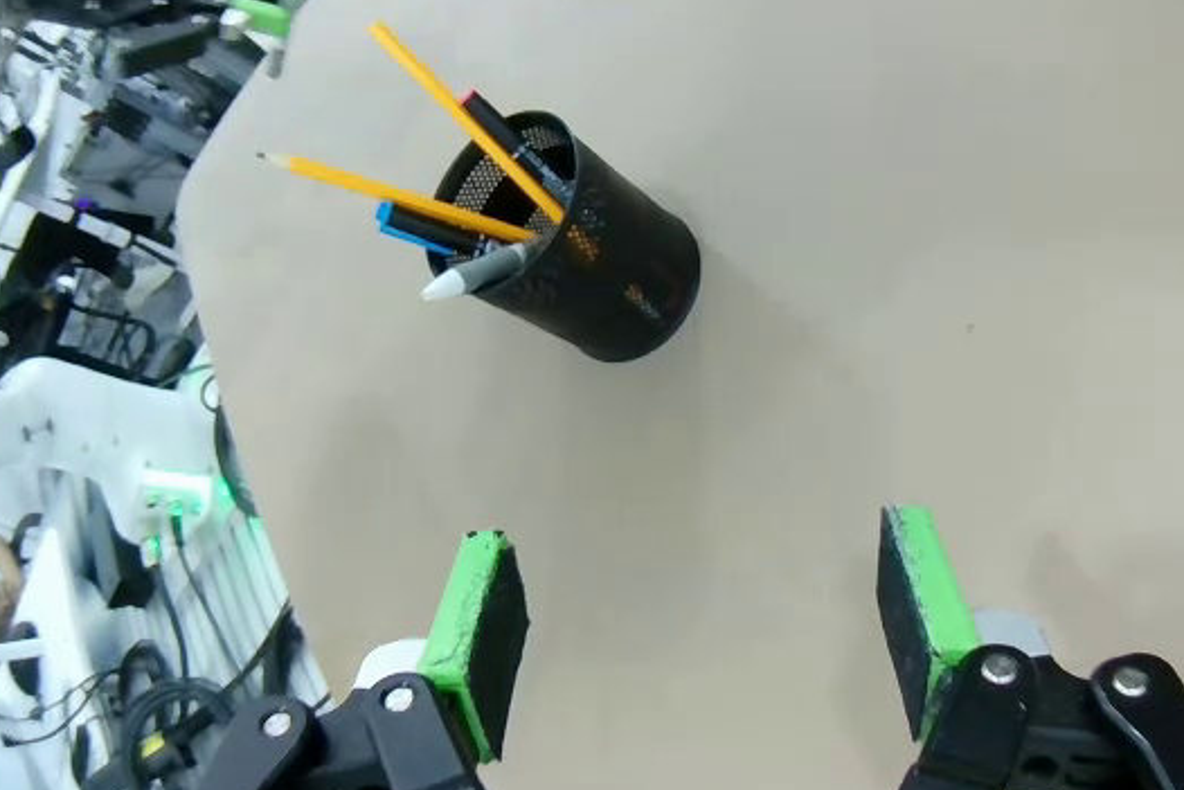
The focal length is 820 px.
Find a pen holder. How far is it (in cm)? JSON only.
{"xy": [608, 284], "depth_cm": 33.3}
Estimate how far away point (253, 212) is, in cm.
62.1
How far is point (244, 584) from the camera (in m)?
0.711
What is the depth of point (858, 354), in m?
0.330
